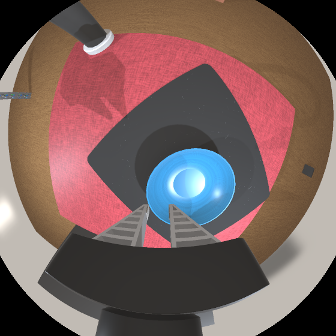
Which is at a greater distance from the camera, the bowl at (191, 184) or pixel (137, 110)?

The bowl at (191, 184).

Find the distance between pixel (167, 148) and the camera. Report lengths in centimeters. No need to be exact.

25 cm.

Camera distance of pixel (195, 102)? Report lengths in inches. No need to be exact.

9 in.

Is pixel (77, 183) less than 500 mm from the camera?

Yep.

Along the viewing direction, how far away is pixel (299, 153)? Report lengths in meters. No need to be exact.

1.04 m.

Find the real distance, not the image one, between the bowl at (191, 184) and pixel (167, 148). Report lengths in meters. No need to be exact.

0.10 m.

